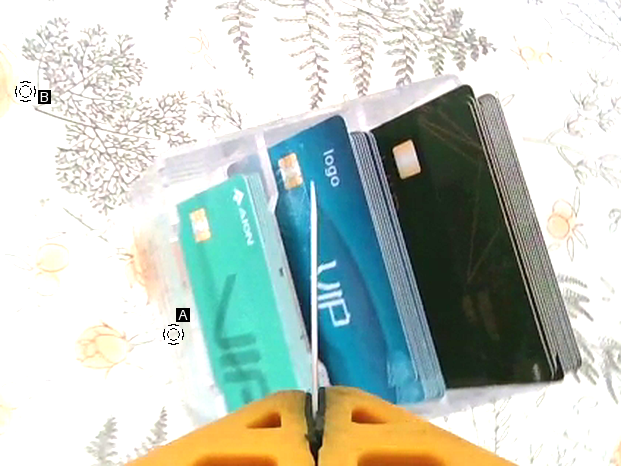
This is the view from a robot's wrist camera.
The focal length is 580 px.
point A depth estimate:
223 millimetres
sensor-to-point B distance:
226 millimetres
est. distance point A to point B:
113 millimetres
